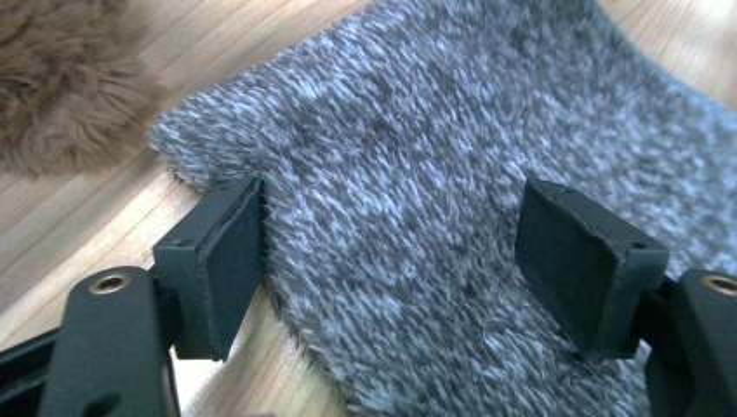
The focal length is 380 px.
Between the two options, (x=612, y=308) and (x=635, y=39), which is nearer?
(x=612, y=308)

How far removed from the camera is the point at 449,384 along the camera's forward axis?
89 mm

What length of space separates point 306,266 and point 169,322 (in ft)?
0.11

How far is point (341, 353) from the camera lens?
0.290ft

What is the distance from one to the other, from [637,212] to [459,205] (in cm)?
6.4

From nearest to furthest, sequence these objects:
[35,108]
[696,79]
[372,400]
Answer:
1. [372,400]
2. [35,108]
3. [696,79]

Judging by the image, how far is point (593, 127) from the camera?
0.13m

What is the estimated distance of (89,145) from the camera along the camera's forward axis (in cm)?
11.3

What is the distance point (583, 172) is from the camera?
12.6 centimetres

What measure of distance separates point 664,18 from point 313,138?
0.18 meters

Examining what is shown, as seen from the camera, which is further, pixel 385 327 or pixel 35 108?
pixel 35 108

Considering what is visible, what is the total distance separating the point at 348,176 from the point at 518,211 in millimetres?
53

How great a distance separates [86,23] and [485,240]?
153mm

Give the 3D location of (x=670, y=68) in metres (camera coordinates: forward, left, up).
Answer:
(0.159, -0.129, 0.059)

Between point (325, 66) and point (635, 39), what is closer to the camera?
point (325, 66)

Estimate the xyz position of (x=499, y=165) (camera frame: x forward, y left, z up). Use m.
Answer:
(0.122, -0.043, 0.014)

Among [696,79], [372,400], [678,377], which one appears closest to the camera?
[678,377]

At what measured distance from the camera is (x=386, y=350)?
9.0 centimetres

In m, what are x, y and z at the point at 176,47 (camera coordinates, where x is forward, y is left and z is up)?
(0.131, 0.067, 0.056)

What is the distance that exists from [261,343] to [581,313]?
74 mm

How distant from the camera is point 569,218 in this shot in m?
0.09

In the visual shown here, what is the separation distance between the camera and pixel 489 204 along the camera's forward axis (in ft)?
0.37

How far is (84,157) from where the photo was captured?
111mm
